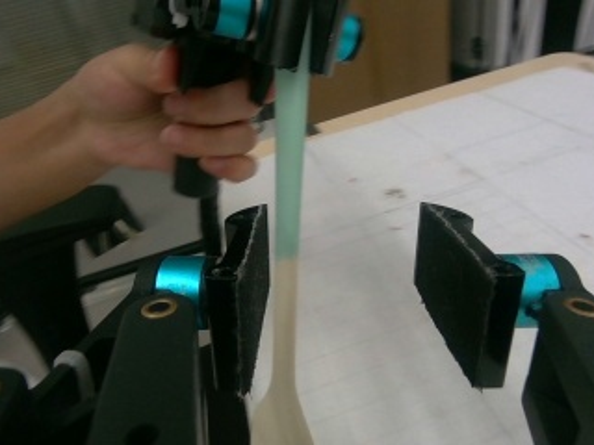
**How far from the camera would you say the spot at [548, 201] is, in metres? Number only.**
0.327

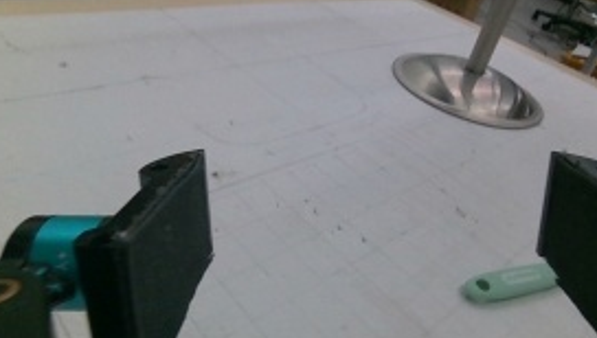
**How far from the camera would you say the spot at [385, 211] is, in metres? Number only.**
0.271

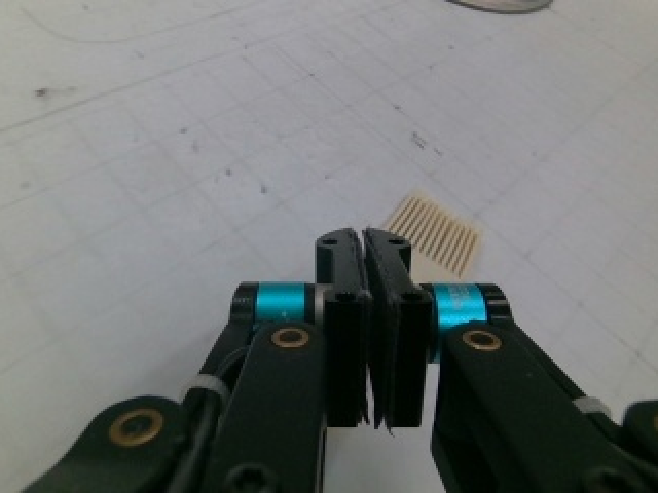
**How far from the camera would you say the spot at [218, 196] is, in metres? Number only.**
0.152

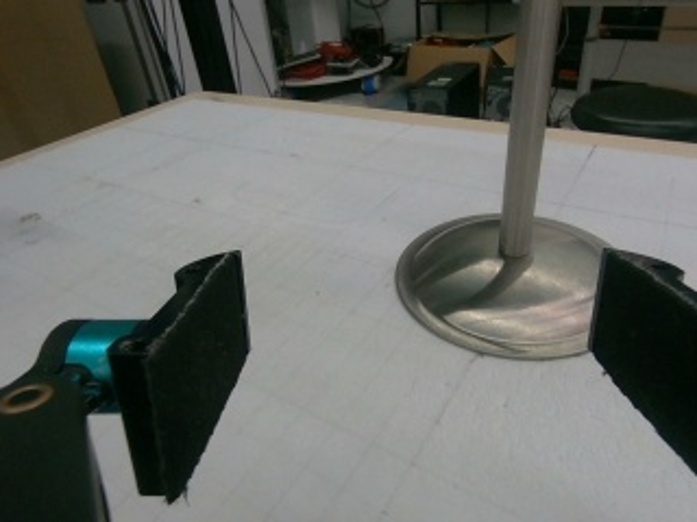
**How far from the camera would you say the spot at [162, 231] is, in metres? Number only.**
0.398

